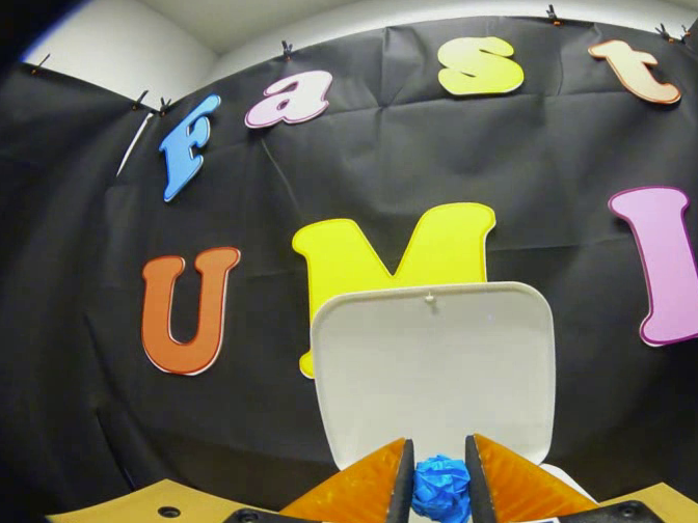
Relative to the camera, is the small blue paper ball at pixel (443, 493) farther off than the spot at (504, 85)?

No

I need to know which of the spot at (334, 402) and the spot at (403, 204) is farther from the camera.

spot at (403, 204)

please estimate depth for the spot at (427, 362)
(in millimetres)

211

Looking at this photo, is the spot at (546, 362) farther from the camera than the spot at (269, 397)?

No

